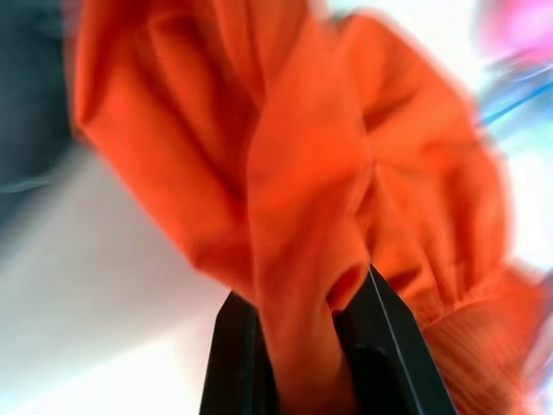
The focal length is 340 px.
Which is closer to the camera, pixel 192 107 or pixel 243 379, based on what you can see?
pixel 243 379

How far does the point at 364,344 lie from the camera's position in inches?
2.29

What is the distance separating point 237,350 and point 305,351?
0.46 inches

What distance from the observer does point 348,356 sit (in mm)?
60

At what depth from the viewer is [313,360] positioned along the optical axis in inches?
2.31

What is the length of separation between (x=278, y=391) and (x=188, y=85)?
0.208ft

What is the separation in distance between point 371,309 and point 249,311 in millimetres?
22

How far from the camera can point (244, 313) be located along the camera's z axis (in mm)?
63

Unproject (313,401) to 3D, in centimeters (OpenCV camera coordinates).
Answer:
(0.7, 3.3, 5.7)

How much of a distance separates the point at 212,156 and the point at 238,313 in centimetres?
3.4

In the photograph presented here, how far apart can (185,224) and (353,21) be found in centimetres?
8.6

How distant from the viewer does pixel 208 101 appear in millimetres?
75

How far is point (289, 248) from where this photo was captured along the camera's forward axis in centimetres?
6.2

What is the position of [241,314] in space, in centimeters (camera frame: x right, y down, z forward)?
(-0.5, 2.0, 6.3)

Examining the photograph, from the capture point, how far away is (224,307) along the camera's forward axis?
64 mm

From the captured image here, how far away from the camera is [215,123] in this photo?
7.5 centimetres

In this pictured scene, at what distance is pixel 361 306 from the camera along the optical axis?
2.46 inches

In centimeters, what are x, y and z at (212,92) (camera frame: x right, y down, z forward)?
(-1.3, -2.5, 7.5)
